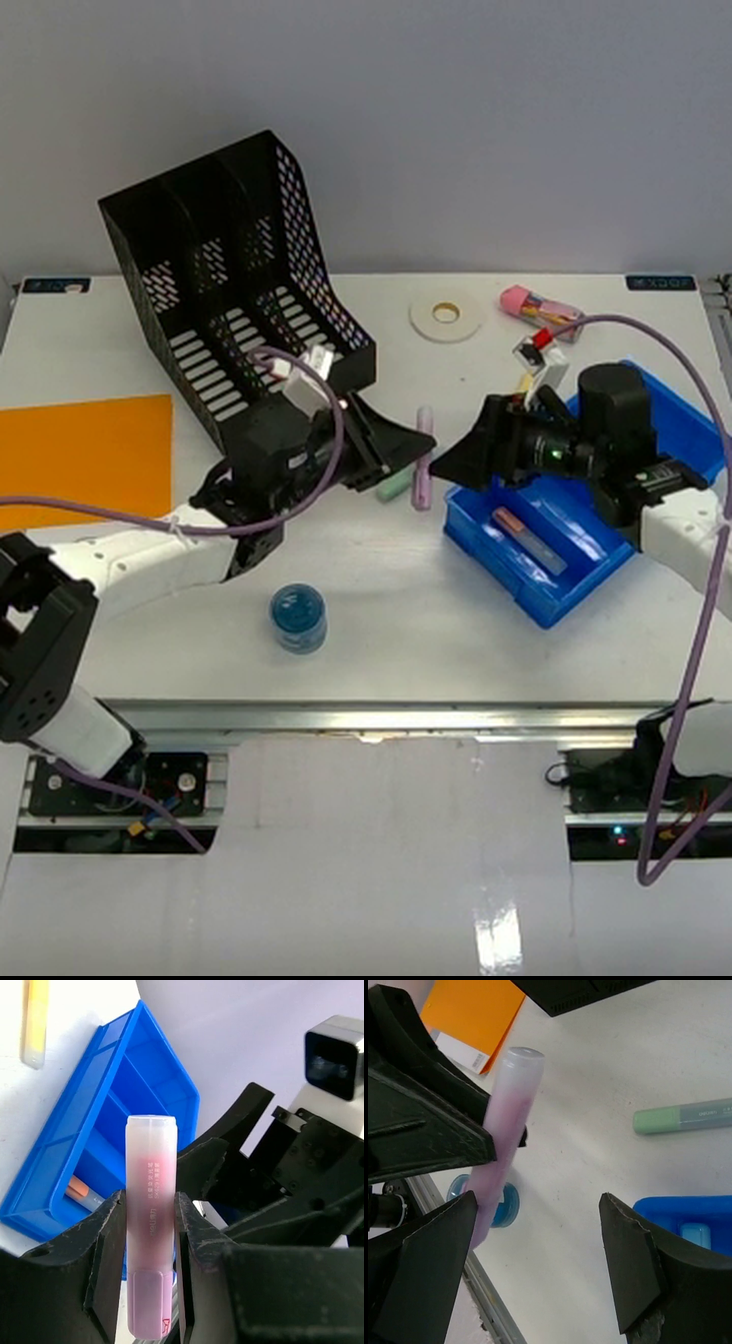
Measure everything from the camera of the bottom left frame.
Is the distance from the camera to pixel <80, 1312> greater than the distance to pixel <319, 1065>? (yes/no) no
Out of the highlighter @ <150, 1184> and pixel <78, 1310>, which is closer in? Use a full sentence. When the highlighter @ <150, 1184> and pixel <78, 1310> are compared by distance to the camera, the closer is pixel <78, 1310>.
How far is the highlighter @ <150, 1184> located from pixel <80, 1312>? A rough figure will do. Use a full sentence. The segment joining the highlighter @ <150, 1184> and pixel <80, 1312> has a length of 72 mm.
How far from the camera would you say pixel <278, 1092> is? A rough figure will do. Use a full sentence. From the viewpoint of this photo, pixel <278, 1092> is 621 mm away.
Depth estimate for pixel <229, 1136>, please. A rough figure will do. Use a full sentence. Pixel <229, 1136> is at a depth of 218 mm.
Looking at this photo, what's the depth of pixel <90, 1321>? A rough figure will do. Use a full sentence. From the viewpoint of this photo, pixel <90, 1321> is 76 mm away.
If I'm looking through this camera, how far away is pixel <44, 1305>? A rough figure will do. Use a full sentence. The camera sees pixel <44, 1305> at a depth of 53 mm.
